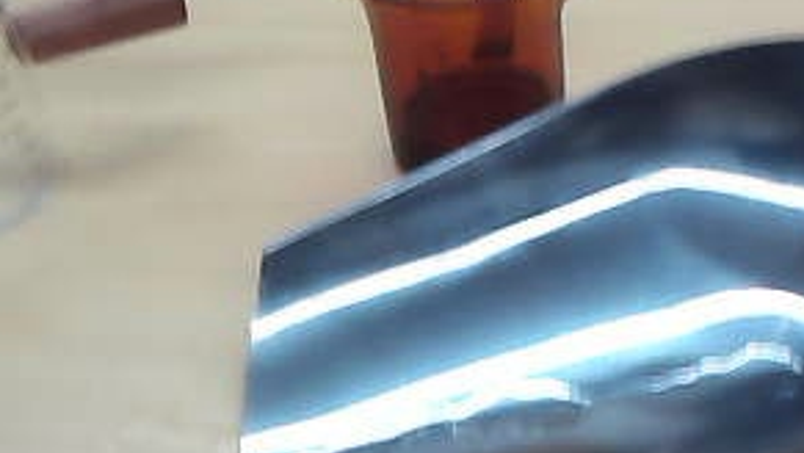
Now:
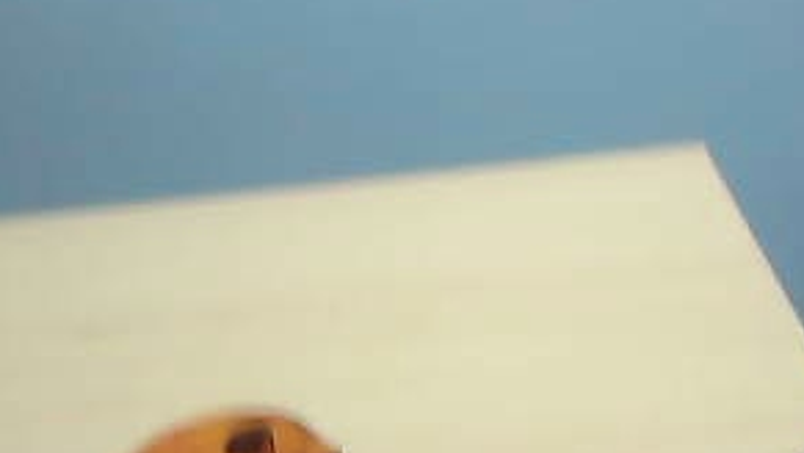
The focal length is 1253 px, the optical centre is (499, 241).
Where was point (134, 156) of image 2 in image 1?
out of view
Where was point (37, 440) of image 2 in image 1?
out of view
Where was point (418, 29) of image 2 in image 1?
out of view
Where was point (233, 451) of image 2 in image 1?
out of view
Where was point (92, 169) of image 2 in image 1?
out of view
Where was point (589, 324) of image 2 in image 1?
out of view
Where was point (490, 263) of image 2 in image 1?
out of view
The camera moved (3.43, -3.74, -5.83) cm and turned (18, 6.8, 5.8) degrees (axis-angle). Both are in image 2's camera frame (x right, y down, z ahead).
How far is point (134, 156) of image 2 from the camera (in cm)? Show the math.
In image 1: out of view, so can't triangulate
Depth by eye ≈ 184.6 cm
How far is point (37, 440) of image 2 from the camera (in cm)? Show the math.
In image 1: out of view, so can't triangulate
Depth by eye ≈ 53.6 cm
